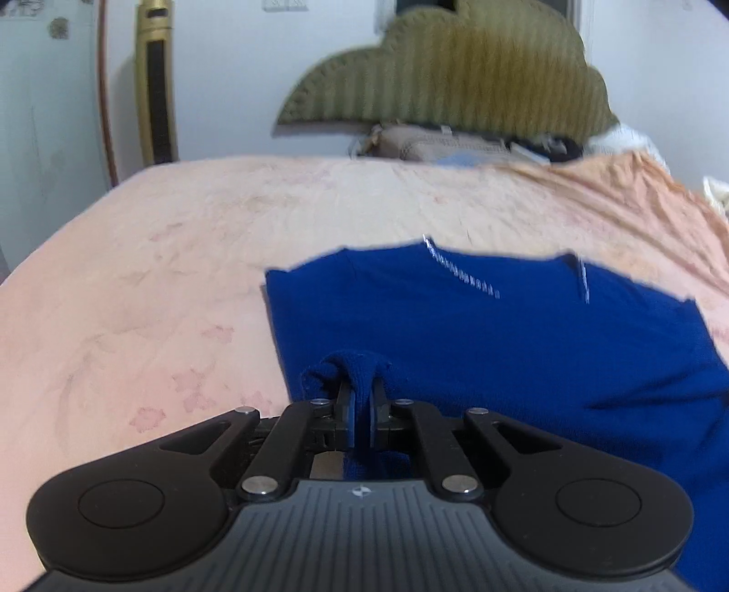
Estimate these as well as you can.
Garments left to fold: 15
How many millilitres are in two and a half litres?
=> 2,500 millilitres
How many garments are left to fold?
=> 15 garments
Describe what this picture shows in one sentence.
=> A black gripper holds a fold of a blue garment spread out on a pale pink bed, with a padded headboard in the background.
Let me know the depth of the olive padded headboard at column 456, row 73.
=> 45.6 inches
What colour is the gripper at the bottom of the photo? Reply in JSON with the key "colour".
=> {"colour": "black"}
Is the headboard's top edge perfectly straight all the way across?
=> No, it's scalloped.
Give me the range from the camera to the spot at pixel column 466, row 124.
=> 52.0 inches
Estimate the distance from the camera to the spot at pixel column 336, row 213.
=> 15.5 inches
